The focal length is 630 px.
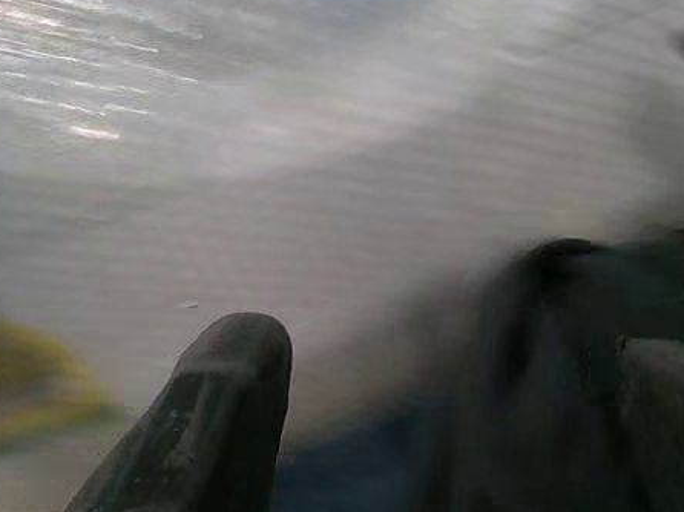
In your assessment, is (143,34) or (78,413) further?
(78,413)

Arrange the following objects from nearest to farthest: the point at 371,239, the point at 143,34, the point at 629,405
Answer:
the point at 629,405
the point at 143,34
the point at 371,239

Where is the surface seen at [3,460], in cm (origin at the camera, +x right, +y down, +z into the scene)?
(-16.9, 10.3, 32.3)

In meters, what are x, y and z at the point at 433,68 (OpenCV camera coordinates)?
(0.038, -0.078, 0.260)

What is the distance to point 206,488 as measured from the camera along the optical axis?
0.062m

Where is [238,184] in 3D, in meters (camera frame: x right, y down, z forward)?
(-0.042, -0.029, 0.265)

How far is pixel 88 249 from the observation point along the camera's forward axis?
0.880ft

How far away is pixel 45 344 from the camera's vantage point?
289 millimetres

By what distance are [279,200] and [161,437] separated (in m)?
0.208

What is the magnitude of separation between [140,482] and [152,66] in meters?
0.210

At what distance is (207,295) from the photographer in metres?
0.286

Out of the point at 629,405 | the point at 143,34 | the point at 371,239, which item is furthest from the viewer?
the point at 371,239

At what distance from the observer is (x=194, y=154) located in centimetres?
25.8

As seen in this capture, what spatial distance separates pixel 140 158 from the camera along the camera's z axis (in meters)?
0.255

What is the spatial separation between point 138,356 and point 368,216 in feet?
0.413

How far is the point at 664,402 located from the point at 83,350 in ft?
0.876

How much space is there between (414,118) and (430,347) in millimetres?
124

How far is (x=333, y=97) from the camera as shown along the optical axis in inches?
10.13

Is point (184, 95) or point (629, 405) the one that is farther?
point (184, 95)

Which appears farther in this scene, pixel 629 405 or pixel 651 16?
pixel 651 16

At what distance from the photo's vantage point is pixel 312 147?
0.263m

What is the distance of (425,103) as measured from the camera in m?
0.265

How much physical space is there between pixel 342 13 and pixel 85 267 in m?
0.149
